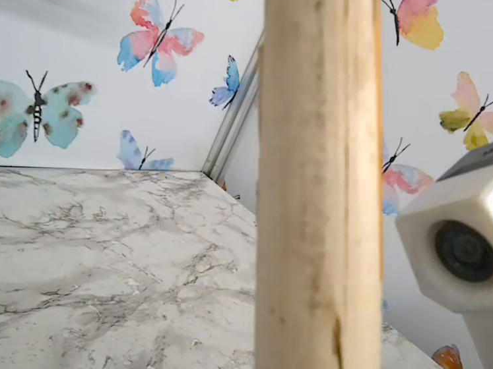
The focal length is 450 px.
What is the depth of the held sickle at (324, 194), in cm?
7.3
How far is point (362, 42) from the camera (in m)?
0.07
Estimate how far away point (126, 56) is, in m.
0.61
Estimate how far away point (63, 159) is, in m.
0.60
